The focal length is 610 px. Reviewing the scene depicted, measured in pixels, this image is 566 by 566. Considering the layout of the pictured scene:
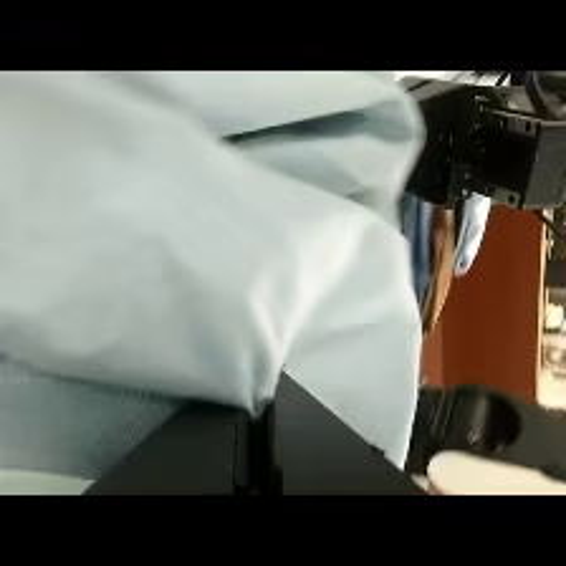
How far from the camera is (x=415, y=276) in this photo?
32.67 inches
